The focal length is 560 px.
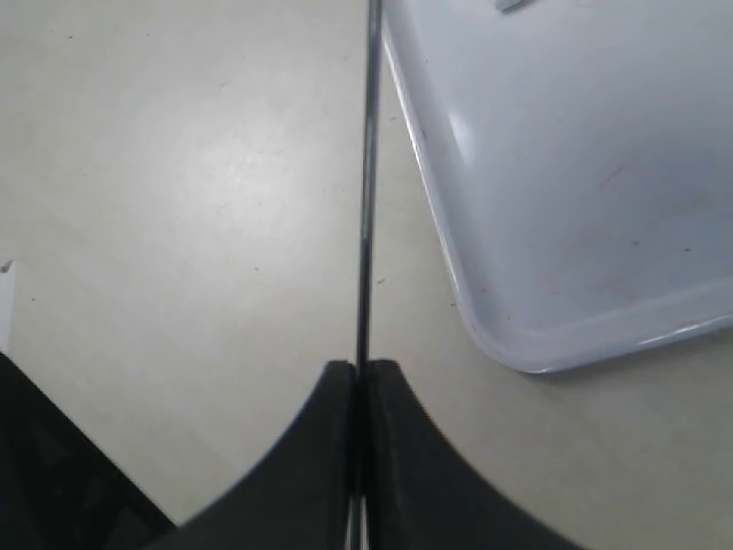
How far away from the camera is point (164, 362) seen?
327 mm

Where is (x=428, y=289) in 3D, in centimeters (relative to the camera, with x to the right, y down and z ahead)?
(3.1, 1.8, 26.7)

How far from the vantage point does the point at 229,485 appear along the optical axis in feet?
0.949

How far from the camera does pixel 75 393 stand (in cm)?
35.2

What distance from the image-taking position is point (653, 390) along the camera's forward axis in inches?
8.57

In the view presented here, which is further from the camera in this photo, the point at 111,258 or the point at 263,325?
the point at 111,258

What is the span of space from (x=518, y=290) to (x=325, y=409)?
171 mm

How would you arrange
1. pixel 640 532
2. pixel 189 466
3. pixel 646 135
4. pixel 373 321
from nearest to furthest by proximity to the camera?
pixel 640 532 < pixel 646 135 < pixel 373 321 < pixel 189 466

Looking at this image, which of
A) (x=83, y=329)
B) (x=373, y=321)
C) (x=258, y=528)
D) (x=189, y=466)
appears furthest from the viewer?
(x=83, y=329)

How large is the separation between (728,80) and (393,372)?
0.210m

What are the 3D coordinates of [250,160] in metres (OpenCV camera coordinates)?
(-0.068, -0.054, 0.336)

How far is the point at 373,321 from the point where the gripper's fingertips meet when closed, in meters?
0.155

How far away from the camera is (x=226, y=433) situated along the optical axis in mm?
298

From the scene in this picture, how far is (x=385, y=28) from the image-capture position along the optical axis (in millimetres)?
312

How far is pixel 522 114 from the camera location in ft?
0.875

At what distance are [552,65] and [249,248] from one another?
0.184 m

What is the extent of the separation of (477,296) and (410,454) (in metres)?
0.177

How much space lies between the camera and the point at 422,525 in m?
0.063

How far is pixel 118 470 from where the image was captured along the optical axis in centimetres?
32.4

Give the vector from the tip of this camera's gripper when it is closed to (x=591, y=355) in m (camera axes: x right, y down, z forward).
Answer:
(0.089, 0.009, 0.102)

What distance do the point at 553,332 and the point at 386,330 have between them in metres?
0.077

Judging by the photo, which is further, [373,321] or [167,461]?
[167,461]

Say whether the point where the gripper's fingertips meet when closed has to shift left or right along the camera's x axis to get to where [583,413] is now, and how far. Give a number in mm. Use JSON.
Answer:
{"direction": "right", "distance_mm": 88}

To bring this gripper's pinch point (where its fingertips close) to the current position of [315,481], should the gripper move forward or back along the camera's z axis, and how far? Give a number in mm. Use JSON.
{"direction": "back", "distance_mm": 47}

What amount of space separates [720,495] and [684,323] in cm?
6.1

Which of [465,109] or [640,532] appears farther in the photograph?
[465,109]

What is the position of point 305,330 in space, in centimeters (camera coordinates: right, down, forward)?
(-3.0, 4.0, 29.1)
